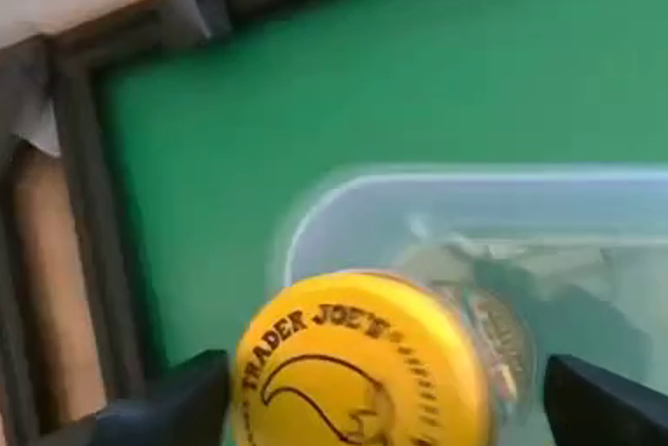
- How far is the fingertip position from the yellow-lidded jar near (362, 408)?
- 1.6 cm
